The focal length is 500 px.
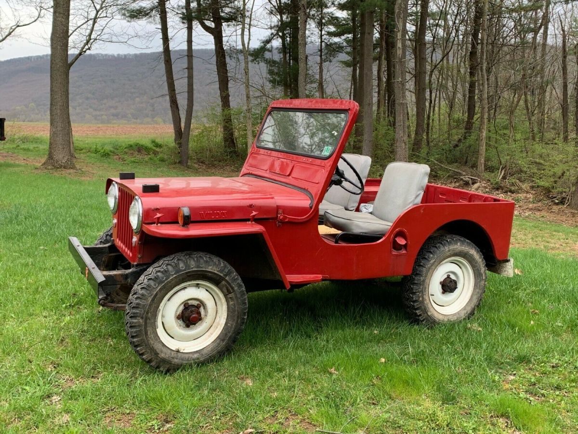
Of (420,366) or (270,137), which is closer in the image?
(420,366)

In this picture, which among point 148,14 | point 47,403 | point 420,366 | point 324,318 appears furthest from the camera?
point 148,14

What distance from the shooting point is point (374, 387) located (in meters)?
3.14

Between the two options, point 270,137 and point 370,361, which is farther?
point 270,137

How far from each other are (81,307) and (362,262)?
2.45 m

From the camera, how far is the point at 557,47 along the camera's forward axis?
930 inches

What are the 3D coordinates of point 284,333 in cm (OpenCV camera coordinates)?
(-3, 91, 392)

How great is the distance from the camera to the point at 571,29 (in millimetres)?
18266

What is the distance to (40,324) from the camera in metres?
3.88

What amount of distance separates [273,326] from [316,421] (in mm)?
1259

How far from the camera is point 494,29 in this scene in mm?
20297

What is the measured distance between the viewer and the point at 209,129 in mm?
21781

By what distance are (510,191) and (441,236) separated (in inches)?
531

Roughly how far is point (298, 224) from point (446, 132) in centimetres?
2064

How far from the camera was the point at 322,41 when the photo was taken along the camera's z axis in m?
24.4

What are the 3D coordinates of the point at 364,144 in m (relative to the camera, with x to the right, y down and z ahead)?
(2.32, -2.20, 15.33)

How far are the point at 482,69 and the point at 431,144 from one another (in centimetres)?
561

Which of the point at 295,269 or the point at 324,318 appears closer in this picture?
the point at 295,269

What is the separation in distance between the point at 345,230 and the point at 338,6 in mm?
16612

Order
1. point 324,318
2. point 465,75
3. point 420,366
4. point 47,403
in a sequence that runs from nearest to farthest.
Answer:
point 47,403
point 420,366
point 324,318
point 465,75

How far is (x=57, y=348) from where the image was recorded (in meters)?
3.54

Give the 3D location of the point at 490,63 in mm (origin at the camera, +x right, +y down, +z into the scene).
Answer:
(8022, -6100, 19969)

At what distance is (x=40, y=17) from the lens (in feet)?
62.2
